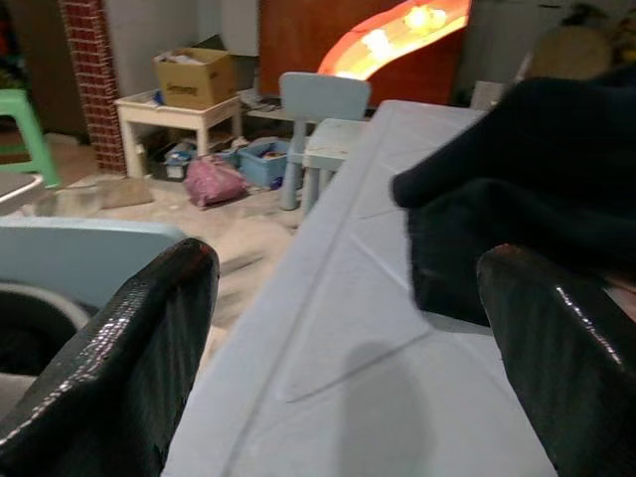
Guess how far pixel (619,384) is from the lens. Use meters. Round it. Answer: 0.06 meters.
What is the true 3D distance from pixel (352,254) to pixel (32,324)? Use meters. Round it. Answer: 0.37 meters.
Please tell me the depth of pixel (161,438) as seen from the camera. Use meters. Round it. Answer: 0.07 meters.
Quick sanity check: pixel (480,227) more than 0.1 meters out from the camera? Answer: Yes.
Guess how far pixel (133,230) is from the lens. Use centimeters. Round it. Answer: 43 centimeters.
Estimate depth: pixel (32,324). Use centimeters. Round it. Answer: 41 centimeters.
